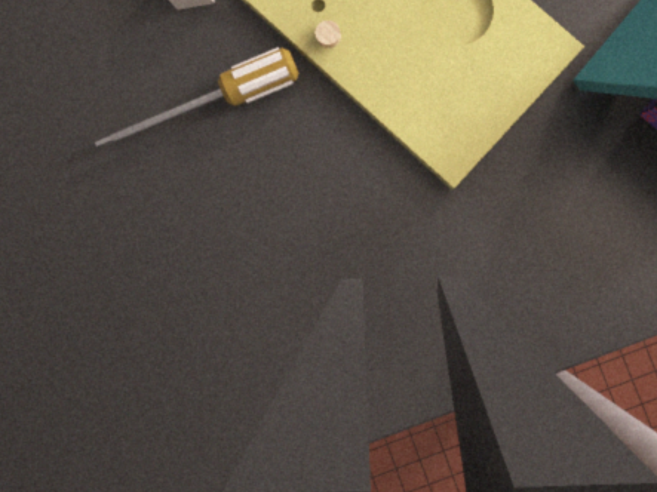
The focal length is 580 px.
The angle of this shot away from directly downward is 5 deg.
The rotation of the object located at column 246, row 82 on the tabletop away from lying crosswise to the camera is 23 deg.
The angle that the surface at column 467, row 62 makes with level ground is 0 deg.
